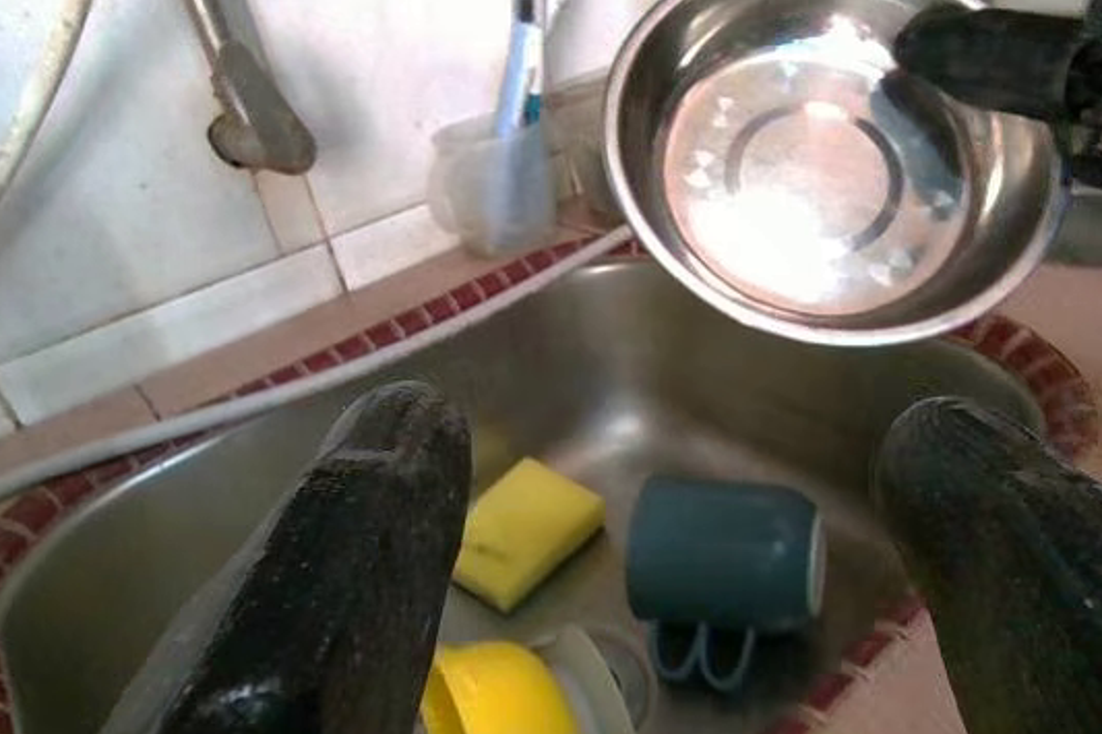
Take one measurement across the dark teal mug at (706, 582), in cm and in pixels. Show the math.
Physical span ~ 9.6 cm
Opposite edges: (627, 576), (820, 593)
Apparent span = sqrt((820 - 627)**2 + (593 - 576)**2) = 194 px
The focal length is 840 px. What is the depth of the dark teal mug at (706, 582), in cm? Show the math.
Distance = focal length * physical span / apparent span = 840 * 9.6 / 194 = 41.6 cm
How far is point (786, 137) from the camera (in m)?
0.288
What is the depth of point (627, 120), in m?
0.266
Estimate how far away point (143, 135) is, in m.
0.425
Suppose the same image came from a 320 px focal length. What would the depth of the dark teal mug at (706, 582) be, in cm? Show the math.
Distance = focal length * physical span / apparent span = 320 * 9.6 / 194 = 15.8 cm
